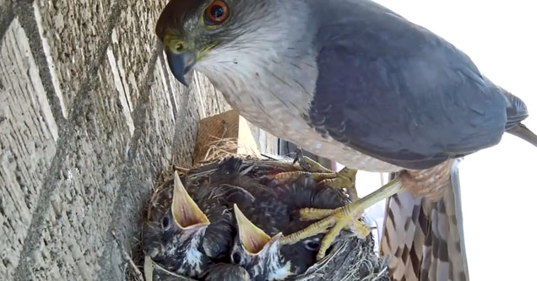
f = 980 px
If I'm looking through this camera, how far away is the wooden board seen at column 224, row 137?
(a) 219.4 cm
(b) 451.8 cm
(c) 51.8 cm
(d) 106.6 cm
Answer: d
